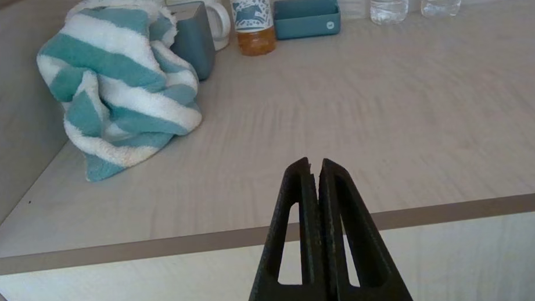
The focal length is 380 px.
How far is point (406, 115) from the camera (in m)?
0.401
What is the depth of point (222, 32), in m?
0.615
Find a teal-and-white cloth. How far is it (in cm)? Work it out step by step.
Pixel: (121, 81)
Endpoints: (62, 103), (175, 55)
Size in the image = √((175 - 62)² + (103 - 55)²) = 123 px
True size ≈ 13.5 cm
Distance from the camera = focal length × true size / size in the image = 380 × 13.5 / 123 = 41.7 cm
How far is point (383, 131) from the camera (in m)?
0.383
